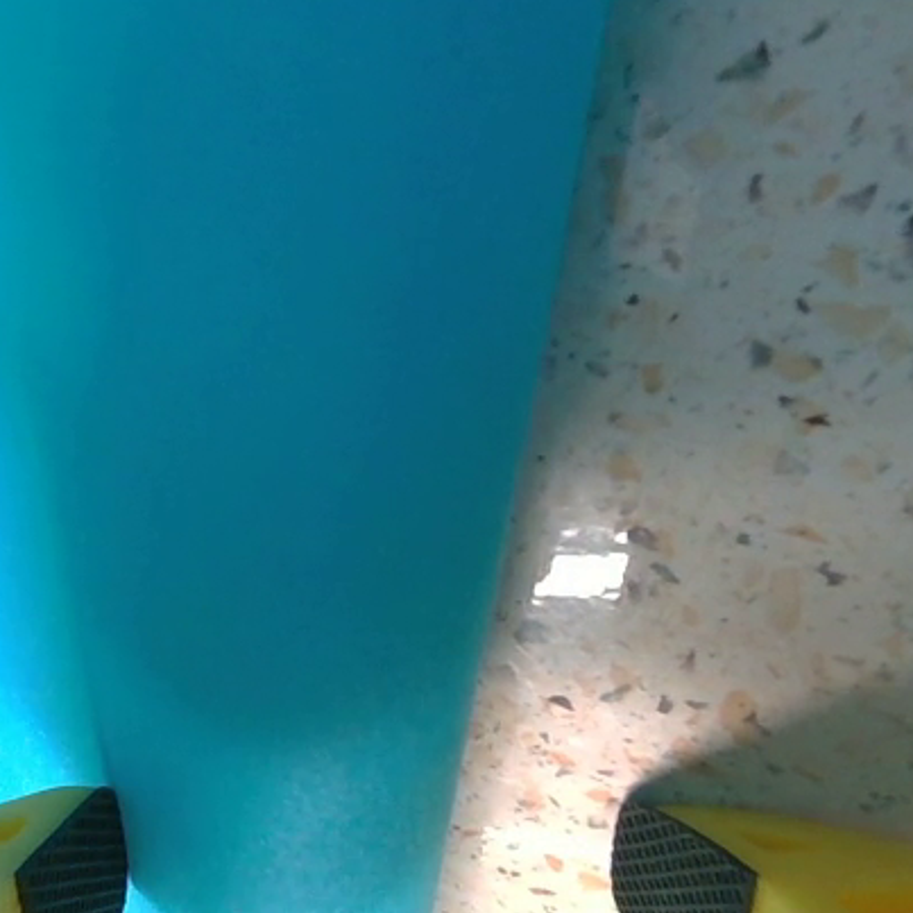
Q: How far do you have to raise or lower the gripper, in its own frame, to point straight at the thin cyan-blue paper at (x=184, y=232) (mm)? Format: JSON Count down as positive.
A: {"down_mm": -60}
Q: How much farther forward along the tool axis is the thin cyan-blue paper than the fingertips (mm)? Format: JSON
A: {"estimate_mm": 9}
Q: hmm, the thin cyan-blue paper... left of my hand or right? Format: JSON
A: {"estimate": "left"}
